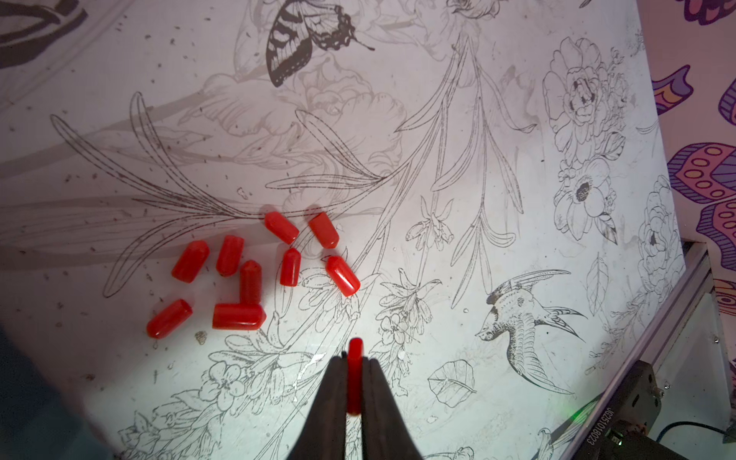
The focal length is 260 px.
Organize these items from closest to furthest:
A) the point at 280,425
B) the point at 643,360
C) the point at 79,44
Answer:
the point at 79,44
the point at 280,425
the point at 643,360

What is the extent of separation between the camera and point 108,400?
111 mm

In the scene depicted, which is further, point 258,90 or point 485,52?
point 485,52

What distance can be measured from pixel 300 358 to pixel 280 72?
0.469 ft

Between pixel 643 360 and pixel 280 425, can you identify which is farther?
pixel 643 360

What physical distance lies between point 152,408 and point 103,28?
0.15 meters

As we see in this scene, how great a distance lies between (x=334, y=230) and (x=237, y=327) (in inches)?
2.54

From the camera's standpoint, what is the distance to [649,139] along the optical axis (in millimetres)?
291

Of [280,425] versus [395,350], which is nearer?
[280,425]

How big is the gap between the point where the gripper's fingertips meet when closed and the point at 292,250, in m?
0.06

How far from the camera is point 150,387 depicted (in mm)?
116

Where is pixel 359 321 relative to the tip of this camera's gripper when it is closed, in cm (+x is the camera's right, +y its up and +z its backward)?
(0.3, -0.4, -6.2)

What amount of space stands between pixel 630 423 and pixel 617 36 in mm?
377

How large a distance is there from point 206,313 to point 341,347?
0.07 m

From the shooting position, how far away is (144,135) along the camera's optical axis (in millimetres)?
111

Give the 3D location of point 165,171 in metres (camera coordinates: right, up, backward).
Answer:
(-0.084, 0.023, -0.115)

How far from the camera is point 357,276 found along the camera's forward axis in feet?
0.51

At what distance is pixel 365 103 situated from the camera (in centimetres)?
15.1

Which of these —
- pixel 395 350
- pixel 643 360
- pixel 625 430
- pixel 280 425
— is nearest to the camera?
pixel 280 425

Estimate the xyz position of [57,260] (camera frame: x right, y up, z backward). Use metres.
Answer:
(-0.118, -0.013, -0.102)

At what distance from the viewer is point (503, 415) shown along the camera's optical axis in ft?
0.71

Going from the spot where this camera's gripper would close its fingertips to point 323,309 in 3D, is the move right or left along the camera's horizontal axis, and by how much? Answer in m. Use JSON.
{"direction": "left", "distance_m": 0.018}

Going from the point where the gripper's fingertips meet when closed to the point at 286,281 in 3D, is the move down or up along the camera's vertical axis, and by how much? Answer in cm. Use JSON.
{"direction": "up", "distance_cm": 2.4}

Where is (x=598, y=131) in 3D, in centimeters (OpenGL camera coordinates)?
(23.7, 8.6, -25.0)

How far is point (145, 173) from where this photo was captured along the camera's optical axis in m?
0.11

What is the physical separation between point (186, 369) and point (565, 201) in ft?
1.00

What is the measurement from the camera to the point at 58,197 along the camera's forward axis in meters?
0.10
